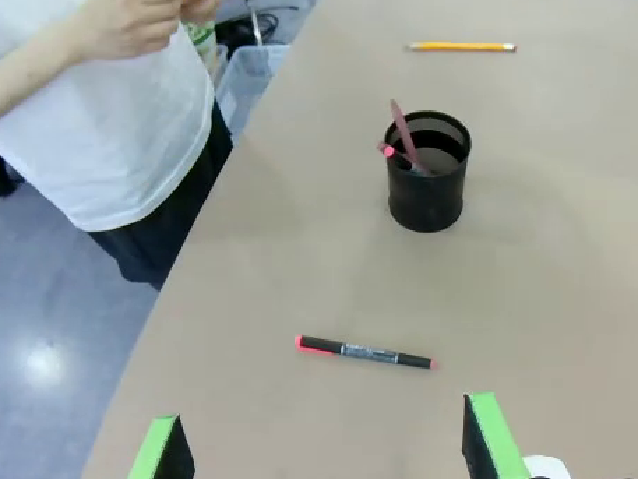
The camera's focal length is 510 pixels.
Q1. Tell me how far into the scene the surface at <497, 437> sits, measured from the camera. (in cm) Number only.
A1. 11.3

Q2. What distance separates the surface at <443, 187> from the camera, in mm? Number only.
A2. 468

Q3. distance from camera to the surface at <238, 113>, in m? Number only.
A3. 1.932

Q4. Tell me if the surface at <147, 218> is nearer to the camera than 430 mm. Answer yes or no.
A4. no

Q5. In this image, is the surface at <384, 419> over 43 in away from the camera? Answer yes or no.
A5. no

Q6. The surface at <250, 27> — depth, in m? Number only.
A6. 2.216

